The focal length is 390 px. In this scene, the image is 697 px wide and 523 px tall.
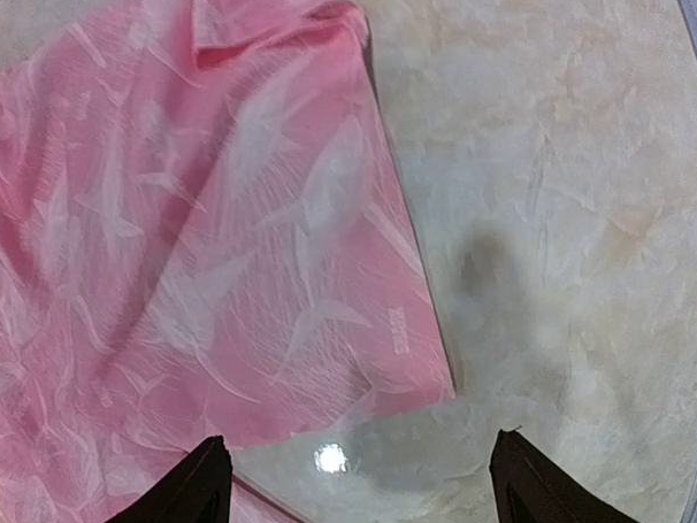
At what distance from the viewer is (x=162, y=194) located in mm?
223

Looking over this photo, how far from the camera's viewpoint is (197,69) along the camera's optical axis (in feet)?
0.714

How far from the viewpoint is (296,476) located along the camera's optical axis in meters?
0.222

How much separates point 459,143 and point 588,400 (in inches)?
6.86

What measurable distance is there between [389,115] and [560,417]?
207mm

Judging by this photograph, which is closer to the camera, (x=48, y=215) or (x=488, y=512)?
(x=488, y=512)

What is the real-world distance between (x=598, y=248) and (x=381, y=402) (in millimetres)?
155

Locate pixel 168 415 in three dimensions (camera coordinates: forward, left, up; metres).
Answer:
(0.230, 0.120, -0.103)

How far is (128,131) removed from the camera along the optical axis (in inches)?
8.85

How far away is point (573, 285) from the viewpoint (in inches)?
7.85

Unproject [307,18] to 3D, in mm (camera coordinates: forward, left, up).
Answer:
(209, 26, 149)

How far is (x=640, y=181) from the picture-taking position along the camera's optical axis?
0.627 feet

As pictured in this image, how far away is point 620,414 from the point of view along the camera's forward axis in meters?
0.198

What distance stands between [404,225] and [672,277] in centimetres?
18.0

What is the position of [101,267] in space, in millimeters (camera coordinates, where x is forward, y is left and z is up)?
(231, 168, -4)

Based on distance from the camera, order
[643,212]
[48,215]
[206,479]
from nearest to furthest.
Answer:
[206,479] → [643,212] → [48,215]

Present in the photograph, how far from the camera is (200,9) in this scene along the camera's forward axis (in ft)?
0.710

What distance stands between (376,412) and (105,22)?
1.122 ft

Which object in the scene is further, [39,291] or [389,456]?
[39,291]

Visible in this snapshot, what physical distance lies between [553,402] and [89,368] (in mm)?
314

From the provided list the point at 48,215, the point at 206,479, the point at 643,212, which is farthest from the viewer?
the point at 48,215

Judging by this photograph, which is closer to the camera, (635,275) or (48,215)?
(635,275)

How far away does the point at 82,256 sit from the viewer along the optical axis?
23.3 centimetres
